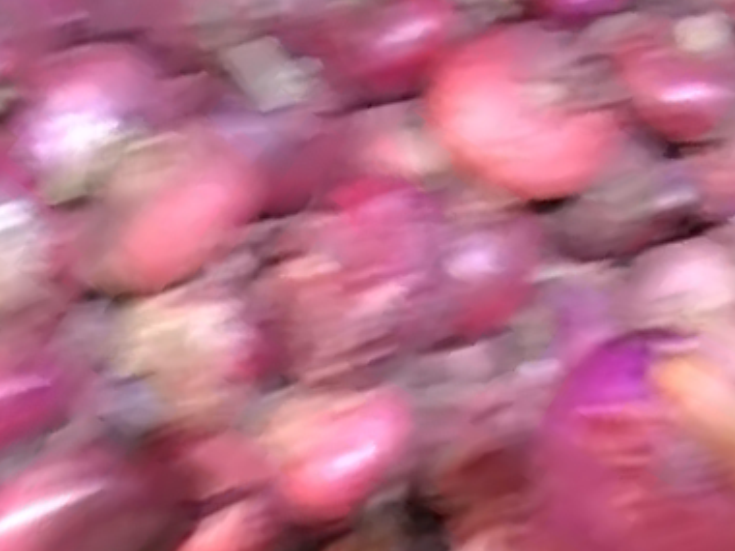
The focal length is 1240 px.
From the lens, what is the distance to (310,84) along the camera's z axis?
57.5 centimetres

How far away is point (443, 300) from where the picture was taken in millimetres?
551

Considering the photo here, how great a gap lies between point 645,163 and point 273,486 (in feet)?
0.821

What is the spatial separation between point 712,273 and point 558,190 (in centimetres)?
12.9

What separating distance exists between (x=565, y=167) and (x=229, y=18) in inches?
7.10

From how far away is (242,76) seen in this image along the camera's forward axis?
0.580m

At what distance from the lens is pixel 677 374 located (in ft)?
1.131

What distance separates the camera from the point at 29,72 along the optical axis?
564 millimetres

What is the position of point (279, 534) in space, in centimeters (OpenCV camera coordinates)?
(-3.6, 10.9, 54.0)

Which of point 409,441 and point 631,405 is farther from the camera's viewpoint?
point 409,441

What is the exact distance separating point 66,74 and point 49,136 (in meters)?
0.039

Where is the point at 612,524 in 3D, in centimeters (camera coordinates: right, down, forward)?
(6.7, 6.8, 34.2)

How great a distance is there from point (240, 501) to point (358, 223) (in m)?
0.126

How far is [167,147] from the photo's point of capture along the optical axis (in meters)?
0.525

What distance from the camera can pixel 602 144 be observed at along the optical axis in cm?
60.3

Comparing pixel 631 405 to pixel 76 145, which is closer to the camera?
pixel 631 405

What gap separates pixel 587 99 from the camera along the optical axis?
594mm

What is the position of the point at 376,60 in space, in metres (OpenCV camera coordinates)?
(0.005, -0.108, 0.624)

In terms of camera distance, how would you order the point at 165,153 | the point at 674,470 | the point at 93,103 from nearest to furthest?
the point at 674,470, the point at 165,153, the point at 93,103

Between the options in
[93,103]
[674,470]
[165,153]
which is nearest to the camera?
[674,470]

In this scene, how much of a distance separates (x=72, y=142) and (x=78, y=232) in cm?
5.5

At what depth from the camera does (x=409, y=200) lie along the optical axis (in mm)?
539
